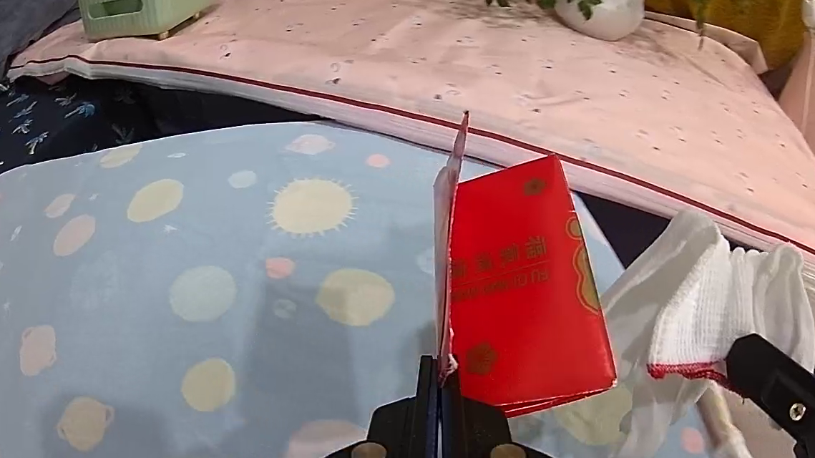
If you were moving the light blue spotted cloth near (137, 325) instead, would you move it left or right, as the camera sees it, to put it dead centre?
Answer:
right
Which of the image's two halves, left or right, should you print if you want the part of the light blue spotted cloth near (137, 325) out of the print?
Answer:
right
